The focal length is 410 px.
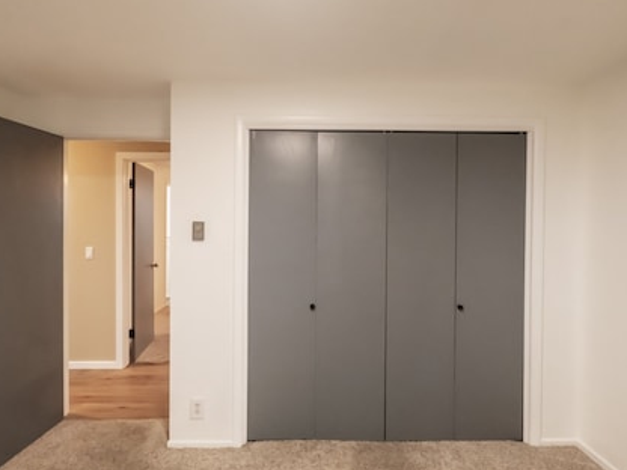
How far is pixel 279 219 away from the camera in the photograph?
8.50ft

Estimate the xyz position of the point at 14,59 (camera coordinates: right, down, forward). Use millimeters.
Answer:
(-1598, -944, 2157)

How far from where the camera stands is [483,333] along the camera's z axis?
102 inches

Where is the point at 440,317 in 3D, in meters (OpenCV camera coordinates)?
(0.81, 0.52, 2.60)

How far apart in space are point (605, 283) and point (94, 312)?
4101 millimetres

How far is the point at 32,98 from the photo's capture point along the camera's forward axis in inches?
111

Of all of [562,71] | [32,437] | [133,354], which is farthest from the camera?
[133,354]

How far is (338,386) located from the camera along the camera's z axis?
263 cm

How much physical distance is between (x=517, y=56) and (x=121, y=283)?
12.1 feet

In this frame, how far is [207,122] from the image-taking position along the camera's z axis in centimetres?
250

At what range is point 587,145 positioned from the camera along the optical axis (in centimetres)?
247

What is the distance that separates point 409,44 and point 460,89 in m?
0.73

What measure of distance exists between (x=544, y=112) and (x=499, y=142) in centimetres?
32

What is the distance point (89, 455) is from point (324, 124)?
2454mm

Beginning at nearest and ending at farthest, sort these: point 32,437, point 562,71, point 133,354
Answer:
point 562,71 → point 32,437 → point 133,354

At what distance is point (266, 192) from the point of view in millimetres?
2580

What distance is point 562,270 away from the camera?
255cm

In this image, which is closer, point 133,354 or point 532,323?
point 532,323

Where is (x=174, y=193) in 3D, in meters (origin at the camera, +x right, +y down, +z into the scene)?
(-0.85, -0.26, 2.50)

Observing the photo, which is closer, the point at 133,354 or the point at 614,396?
the point at 614,396

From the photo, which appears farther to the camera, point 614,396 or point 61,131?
point 61,131

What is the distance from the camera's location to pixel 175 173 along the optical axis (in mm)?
2500

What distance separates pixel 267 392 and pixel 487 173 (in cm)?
197
